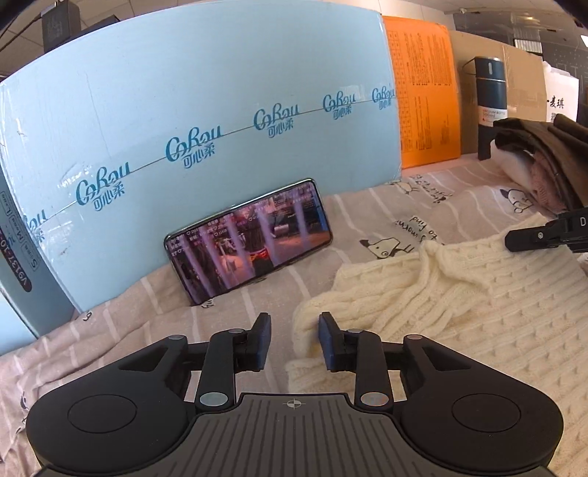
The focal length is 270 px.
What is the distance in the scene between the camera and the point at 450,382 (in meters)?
0.060

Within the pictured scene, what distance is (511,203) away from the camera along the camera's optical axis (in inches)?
10.65

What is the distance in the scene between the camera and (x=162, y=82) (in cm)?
17.5

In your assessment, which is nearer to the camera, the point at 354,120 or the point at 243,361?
the point at 243,361

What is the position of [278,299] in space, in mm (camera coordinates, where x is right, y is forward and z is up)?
(-14, 216, -38)

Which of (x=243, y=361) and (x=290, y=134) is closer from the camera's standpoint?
(x=243, y=361)

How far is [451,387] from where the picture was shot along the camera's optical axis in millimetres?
58

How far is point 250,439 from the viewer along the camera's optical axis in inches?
1.78

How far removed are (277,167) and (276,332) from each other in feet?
0.532

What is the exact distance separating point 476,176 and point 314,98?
31.3 centimetres

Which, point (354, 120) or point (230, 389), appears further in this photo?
point (354, 120)

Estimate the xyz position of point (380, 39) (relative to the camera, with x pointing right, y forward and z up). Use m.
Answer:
(0.117, 0.280, 0.292)

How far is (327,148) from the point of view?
11.54 inches

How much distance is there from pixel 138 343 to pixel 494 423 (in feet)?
0.753

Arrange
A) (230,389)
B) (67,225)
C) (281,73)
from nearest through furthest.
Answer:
1. (230,389)
2. (67,225)
3. (281,73)

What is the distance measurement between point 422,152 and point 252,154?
353 mm

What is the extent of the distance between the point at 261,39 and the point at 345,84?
0.116m

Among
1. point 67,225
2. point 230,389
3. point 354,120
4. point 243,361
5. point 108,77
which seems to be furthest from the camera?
point 354,120

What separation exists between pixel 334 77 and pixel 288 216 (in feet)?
0.563

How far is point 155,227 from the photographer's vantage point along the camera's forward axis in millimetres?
219

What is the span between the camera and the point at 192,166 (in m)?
0.219

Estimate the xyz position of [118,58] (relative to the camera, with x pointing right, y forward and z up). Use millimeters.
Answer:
(-143, 144, 156)

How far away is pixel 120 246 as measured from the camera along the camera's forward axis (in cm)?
20.5
